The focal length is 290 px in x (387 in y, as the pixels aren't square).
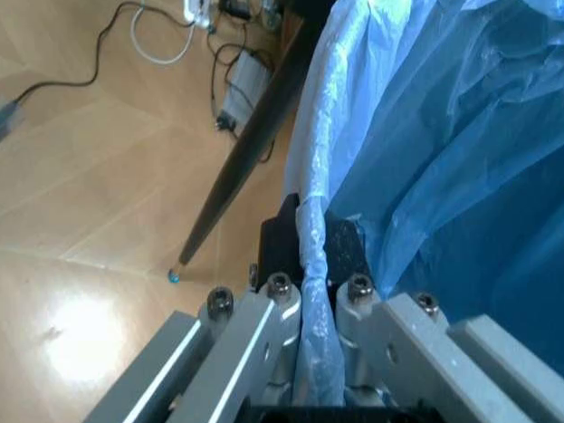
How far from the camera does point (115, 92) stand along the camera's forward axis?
903 mm

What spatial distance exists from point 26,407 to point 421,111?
2.792 feet

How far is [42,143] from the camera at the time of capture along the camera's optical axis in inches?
30.38

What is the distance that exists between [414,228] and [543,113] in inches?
3.87

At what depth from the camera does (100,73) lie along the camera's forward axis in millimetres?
898

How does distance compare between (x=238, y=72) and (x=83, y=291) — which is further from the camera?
(x=238, y=72)

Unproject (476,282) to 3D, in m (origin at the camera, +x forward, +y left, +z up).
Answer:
(0.225, -0.151, -0.041)

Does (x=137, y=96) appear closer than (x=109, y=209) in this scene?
No

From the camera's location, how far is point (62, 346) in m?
0.672

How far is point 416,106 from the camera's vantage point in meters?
0.195

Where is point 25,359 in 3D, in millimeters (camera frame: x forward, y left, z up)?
(638, 567, -245)

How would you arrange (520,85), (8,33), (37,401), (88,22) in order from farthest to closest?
(88,22) → (8,33) → (37,401) → (520,85)

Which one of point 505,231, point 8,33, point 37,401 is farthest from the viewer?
point 8,33

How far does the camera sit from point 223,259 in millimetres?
906

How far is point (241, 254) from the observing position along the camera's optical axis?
93.8 centimetres

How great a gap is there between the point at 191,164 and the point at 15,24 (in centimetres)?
56.4

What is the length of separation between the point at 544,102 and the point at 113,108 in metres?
0.995

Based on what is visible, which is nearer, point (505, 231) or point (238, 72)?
point (505, 231)

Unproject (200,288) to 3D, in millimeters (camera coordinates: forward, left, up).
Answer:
(848, 235, -168)

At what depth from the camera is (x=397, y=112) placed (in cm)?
19.8

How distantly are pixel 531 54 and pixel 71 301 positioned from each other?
34.64 inches

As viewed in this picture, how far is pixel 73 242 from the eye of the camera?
0.741 m

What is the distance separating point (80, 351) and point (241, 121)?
0.691m
